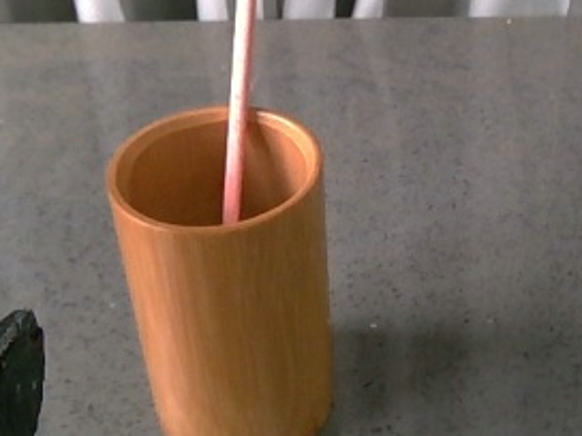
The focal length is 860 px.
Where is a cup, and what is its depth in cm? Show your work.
Position in the image: (227, 298)
Endpoints: (132, 292), (326, 282)
Span in the image = sqrt((326 - 132)^2 + (292 - 282)^2) = 194 px
True span ≈ 7.4 cm
Depth = focal length * true span / span in the image = 860 * 7.4 / 194 = 32.8 cm
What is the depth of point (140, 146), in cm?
33.5
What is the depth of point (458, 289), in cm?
44.4
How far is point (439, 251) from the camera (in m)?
0.470
